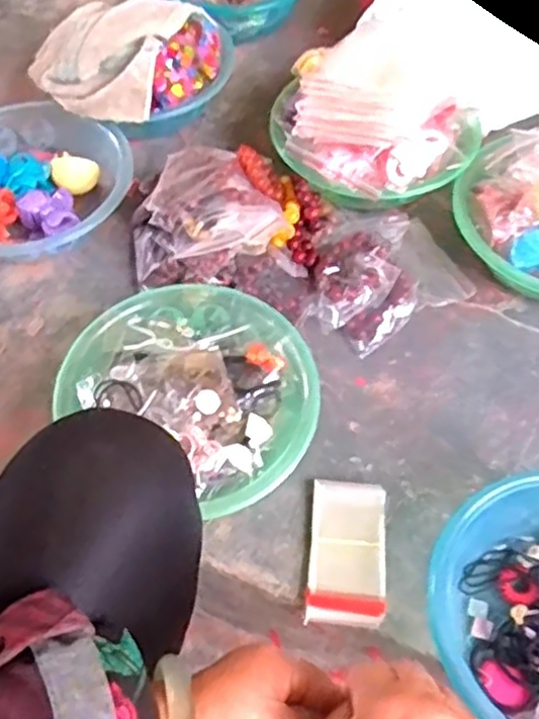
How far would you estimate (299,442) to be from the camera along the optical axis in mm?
643

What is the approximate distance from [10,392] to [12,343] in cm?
6.3

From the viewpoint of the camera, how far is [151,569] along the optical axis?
1.426ft

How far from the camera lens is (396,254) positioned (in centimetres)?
79.7

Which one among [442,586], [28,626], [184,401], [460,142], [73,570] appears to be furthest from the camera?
[460,142]

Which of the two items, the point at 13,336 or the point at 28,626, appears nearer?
the point at 28,626

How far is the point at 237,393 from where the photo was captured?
0.676 m

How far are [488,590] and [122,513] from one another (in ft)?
1.185

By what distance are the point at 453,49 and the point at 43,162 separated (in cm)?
55.2

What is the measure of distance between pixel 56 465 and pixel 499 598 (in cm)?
40.2

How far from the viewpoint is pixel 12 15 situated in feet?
3.512

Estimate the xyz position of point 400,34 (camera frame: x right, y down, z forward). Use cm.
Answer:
(16.5, -40.9, 91.9)

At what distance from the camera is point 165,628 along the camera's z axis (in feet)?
1.491

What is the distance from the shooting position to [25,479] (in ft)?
1.438

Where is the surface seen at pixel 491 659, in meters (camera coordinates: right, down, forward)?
(0.180, 0.243, 0.600)

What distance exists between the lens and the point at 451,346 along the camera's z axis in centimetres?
75.9

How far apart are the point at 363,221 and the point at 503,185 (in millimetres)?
154

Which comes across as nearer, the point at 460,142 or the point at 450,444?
the point at 450,444

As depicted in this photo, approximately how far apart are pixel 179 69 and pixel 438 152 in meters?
0.324

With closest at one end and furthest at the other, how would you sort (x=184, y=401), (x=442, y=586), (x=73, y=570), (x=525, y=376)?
(x=73, y=570) < (x=442, y=586) < (x=184, y=401) < (x=525, y=376)

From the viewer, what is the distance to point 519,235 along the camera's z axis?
2.453 ft

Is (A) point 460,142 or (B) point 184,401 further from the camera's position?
(A) point 460,142

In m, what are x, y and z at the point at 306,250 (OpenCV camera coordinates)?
(0.041, -0.120, 0.801)
